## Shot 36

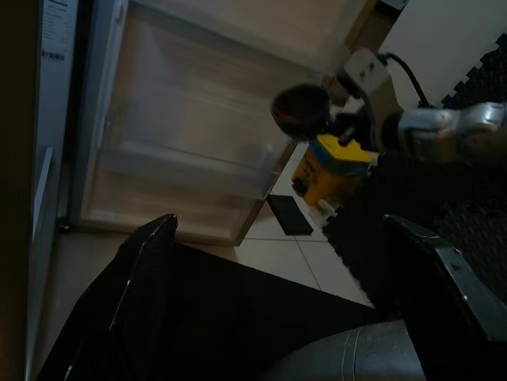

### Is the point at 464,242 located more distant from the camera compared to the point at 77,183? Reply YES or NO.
YES.

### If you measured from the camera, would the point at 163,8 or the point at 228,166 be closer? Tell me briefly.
Should be the point at 163,8.

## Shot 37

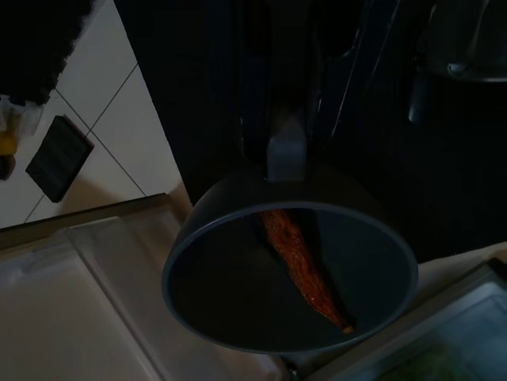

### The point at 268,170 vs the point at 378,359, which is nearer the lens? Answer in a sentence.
The point at 268,170 is nearer.

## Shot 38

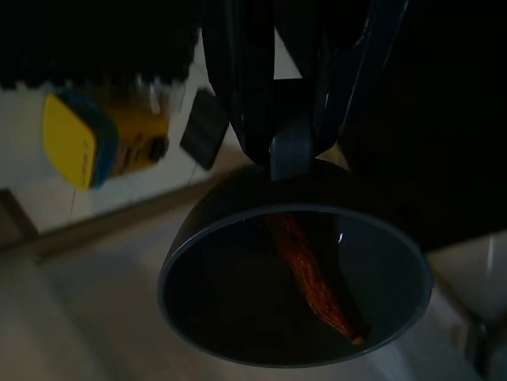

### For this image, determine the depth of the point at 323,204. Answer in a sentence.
I'd say 81 mm.

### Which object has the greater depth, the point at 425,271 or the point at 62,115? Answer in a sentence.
The point at 62,115 is the more distant one.

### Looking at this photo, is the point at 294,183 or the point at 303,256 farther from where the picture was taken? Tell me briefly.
Farther: the point at 303,256

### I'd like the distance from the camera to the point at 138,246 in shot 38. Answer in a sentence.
It's 387 mm away.

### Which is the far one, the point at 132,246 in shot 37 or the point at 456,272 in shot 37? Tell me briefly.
Farther: the point at 456,272 in shot 37

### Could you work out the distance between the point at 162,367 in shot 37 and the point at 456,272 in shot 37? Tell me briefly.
roughly 584 mm

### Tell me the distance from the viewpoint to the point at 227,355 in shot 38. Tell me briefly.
146 mm from the camera.

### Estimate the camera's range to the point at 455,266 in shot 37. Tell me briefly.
Close to 639 mm.

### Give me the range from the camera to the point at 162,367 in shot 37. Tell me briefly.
Approximately 459 mm.

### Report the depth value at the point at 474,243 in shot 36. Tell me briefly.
Depth: 921 mm.

